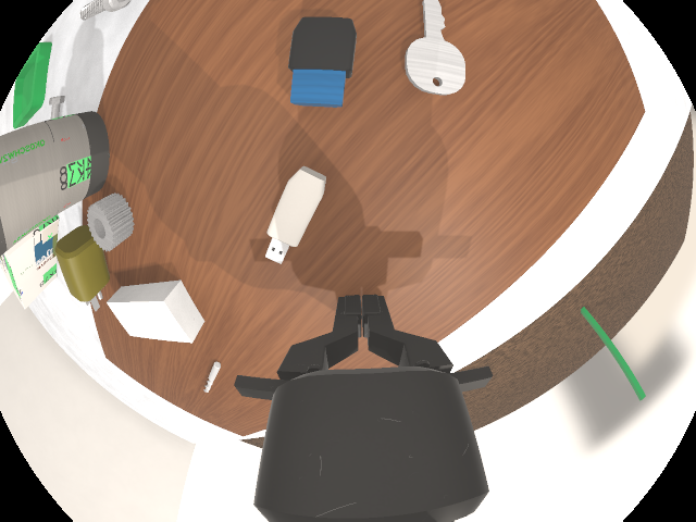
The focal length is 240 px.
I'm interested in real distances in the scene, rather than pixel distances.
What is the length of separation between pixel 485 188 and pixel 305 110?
84mm

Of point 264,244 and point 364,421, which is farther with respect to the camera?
point 264,244

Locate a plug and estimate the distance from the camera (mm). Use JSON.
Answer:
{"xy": [295, 211], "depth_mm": 86}

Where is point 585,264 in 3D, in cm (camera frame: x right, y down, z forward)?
(18.2, 0.3, 11.5)

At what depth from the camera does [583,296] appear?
131.3 cm

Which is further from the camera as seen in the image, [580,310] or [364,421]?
[580,310]

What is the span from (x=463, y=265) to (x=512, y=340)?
202.0cm

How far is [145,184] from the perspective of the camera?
0.286 ft

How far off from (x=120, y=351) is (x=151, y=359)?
0.077 meters

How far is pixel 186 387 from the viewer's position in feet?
0.667

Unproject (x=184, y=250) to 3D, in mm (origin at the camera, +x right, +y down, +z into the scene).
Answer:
(-90, -6, 108)

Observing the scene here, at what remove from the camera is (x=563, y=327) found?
1514 mm

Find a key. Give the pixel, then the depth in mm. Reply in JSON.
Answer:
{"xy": [434, 57], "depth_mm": 61}

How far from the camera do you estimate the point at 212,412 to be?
240 mm

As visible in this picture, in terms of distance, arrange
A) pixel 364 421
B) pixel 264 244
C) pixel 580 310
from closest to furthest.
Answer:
pixel 364 421
pixel 264 244
pixel 580 310

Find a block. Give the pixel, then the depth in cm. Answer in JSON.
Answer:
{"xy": [157, 311], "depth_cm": 10.7}

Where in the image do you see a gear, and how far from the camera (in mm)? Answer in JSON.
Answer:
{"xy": [112, 220], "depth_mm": 80}

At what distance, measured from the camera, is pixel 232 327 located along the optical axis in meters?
0.139

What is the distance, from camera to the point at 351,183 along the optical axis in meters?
0.092

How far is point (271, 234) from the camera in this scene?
91mm

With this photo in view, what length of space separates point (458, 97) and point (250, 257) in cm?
11.9
